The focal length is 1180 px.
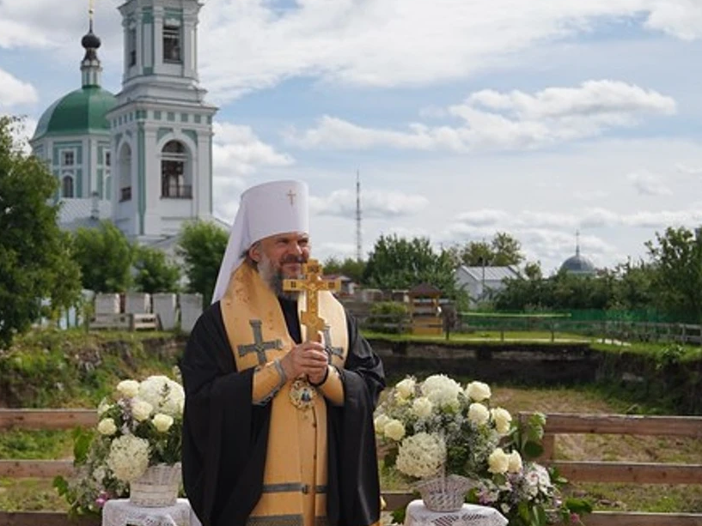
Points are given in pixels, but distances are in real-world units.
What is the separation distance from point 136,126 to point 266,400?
60.6m

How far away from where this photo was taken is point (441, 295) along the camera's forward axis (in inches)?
2329

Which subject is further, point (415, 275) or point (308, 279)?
point (415, 275)

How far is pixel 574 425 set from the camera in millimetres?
8622

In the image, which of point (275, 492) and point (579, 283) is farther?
point (579, 283)

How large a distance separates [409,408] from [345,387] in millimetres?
1878

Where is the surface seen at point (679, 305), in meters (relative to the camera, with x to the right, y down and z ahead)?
(11.88, 1.57, 44.46)

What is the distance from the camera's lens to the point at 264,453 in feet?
14.6

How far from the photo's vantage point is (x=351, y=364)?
4.96 meters

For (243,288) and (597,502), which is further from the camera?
(597,502)

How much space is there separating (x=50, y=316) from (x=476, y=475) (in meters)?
24.9

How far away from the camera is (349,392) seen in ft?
15.2

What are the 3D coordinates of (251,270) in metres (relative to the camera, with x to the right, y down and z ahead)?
(-0.41, 0.03, 4.81)

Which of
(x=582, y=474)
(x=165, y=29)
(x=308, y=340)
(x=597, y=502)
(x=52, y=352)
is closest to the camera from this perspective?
(x=308, y=340)

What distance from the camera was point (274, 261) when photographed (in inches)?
188

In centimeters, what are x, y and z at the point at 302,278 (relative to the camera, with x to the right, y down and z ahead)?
(-19, 6, 462)

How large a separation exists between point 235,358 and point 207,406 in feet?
0.83

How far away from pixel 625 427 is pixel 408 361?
38634 mm

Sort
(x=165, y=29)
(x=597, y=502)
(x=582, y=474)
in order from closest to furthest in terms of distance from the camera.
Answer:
(x=582, y=474)
(x=597, y=502)
(x=165, y=29)

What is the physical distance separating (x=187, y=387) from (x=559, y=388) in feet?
127

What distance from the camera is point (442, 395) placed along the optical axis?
6452 mm

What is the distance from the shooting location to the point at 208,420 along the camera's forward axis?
446cm

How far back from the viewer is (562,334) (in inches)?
2085
